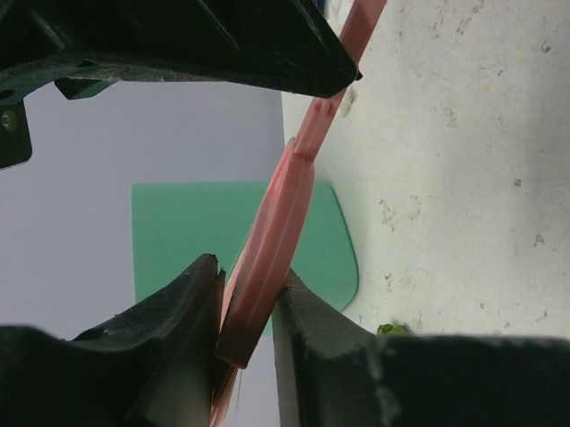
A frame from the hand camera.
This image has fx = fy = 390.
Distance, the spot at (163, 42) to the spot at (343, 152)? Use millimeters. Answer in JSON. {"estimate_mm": 392}
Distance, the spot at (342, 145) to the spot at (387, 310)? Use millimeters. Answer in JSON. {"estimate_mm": 205}
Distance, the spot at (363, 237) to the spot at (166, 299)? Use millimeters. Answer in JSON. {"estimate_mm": 385}
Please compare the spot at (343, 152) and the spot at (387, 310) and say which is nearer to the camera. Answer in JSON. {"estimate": "spot at (387, 310)"}
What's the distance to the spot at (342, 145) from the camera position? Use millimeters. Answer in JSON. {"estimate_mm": 489}
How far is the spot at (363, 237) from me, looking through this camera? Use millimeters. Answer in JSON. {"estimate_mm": 458}
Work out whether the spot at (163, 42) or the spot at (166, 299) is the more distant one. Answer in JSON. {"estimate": "spot at (163, 42)"}
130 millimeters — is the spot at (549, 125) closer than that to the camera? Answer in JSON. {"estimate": false}
